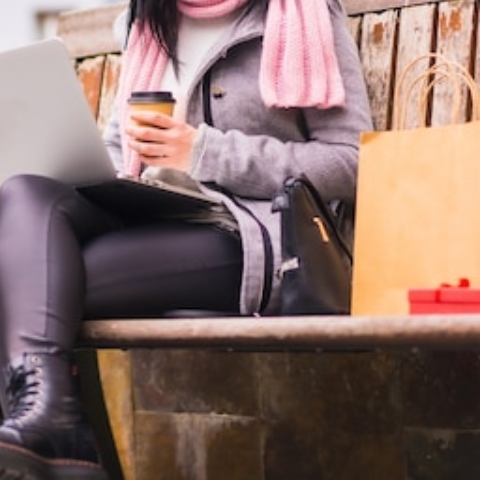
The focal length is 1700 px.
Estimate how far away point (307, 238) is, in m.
3.289
